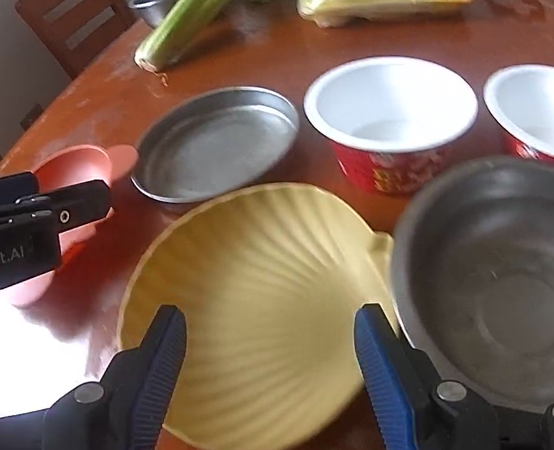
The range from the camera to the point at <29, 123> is 45.7 inches.
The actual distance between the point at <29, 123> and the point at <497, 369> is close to 56.6 inches.
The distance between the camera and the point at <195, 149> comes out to 13.0 inches.
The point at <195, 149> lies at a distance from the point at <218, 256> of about 5.2 inches.
